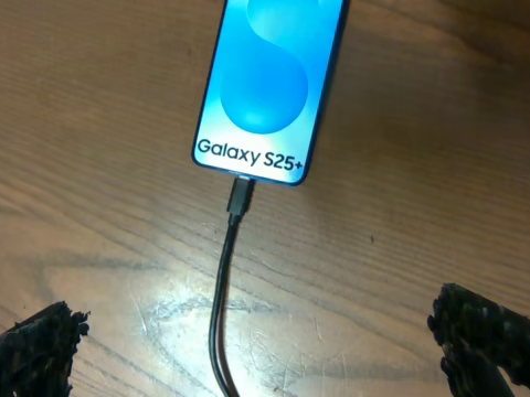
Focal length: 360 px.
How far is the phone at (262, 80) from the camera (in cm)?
22.8
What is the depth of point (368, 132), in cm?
22.0
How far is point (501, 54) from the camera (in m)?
0.207
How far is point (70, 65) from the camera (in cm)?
25.8
